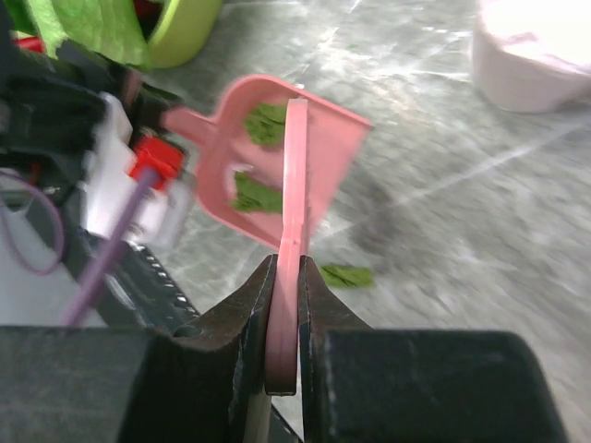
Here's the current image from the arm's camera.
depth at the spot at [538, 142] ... 27.7 centimetres.
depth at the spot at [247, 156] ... 35.6 centimetres.
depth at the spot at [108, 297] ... 45.3 centimetres.
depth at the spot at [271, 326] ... 9.1 centimetres.
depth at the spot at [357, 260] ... 33.6 centimetres.
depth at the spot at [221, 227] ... 39.0 centimetres.
